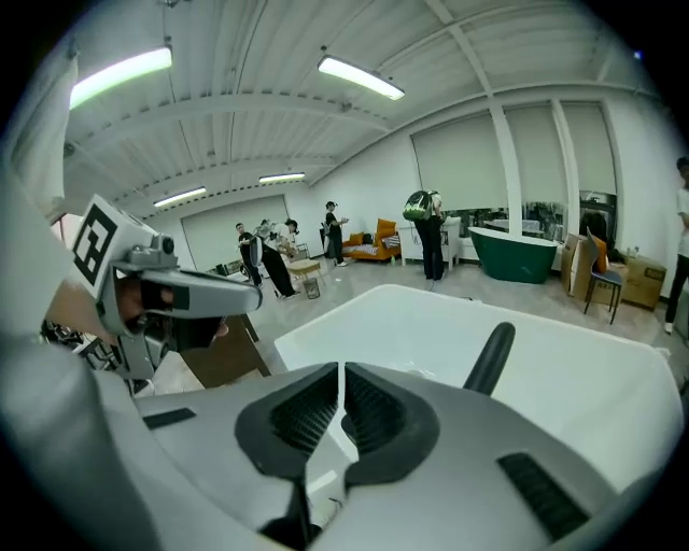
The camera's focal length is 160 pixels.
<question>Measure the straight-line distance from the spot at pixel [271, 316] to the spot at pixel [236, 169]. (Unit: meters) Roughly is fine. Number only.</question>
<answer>2.95</answer>
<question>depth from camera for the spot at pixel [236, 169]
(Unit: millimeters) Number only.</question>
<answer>2476</answer>
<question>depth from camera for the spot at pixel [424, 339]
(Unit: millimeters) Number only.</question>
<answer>776</answer>
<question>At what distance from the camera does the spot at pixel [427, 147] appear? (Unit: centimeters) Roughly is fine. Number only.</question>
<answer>228</answer>
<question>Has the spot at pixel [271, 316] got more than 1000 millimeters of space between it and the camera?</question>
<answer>yes</answer>
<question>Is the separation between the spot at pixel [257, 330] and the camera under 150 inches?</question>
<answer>yes</answer>
